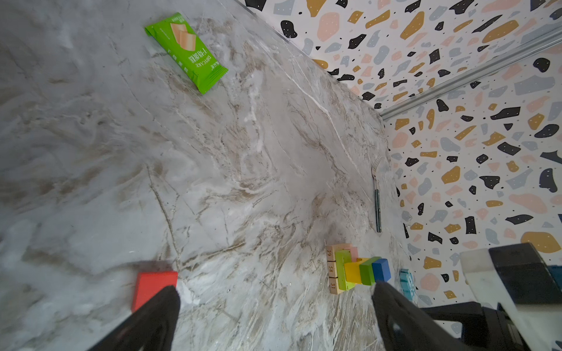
(1) The blue cube located at 381,271 closer than 410 mm to the fingertips?
Solution: Yes
(2) i need the depth for the green packet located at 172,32
Measure in millimeters. No need to be exact.
Solution: ~232 mm
(3) How much do the fingers need to go left or right to get in line with the green packet? Measure in millimeters. No need to be exact.
Solution: Left 119 mm
(4) What's the vertical misalignment between the gripper heading and the green packet, seen in the wrist cam? Measure in millimeters. No need to be exact.
Solution: Up 133 mm
